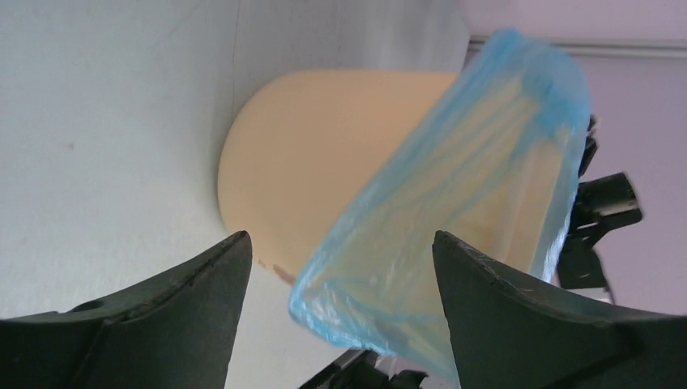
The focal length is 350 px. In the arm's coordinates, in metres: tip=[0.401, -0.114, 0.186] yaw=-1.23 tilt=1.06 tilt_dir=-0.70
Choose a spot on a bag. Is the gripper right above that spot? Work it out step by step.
Bag: pixel (475, 180)
Where the gripper would land: (129, 166)
Offset right in the image ~ 0.072 m
Offset up in the image ~ 0.011 m, ignoring height (the point only appears below the landing spot because of the viewpoint)
Image right, in the arm's axes = (cos(yaw), sin(yaw)) = (cos(-1.23), sin(-1.23)) = (0.334, -0.942)
Image up, in the arm's axes = (-sin(yaw), cos(yaw)) = (0.942, 0.334)
Move = offset right * image right + offset up * image up = 0.072 * (0.334, -0.942) + 0.011 * (0.942, 0.334) = (0.034, -0.064) m
Target = tip + move = (0.401, -0.114) + (0.034, -0.064) = (0.435, -0.178) m
Distance to move = sqrt(0.034**2 + (-0.064)**2) = 0.072 m
Lined up (within 0.02 m)? 0.072 >= 0.02, so no
